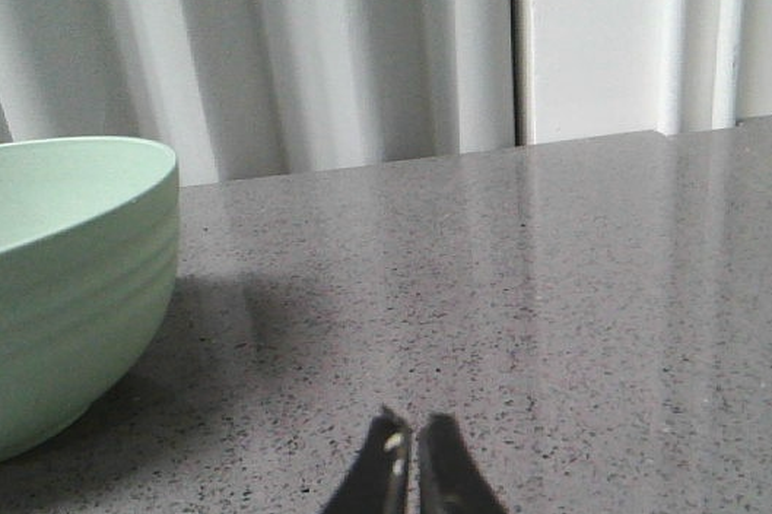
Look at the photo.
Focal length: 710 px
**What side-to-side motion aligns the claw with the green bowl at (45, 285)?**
Just about 4.5 in to the left.

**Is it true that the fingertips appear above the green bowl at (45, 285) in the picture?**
No.

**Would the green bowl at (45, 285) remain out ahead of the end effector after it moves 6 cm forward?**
Yes

